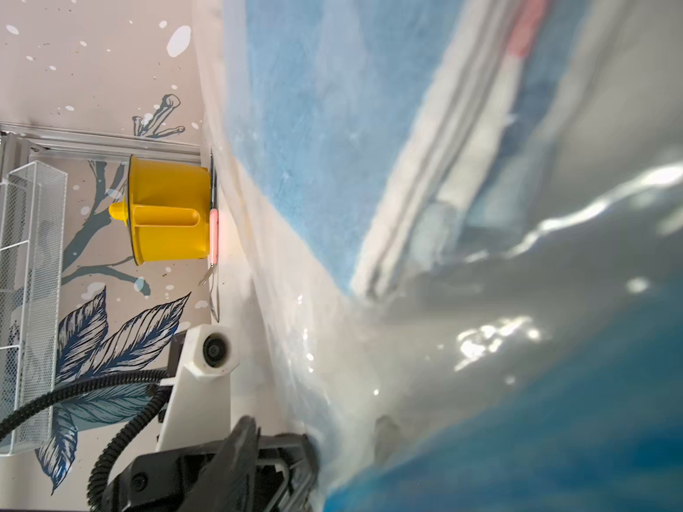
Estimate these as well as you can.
Check whether the yellow pot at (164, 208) sits less than 20cm away from the jaw tips. Answer yes or no.
=> no
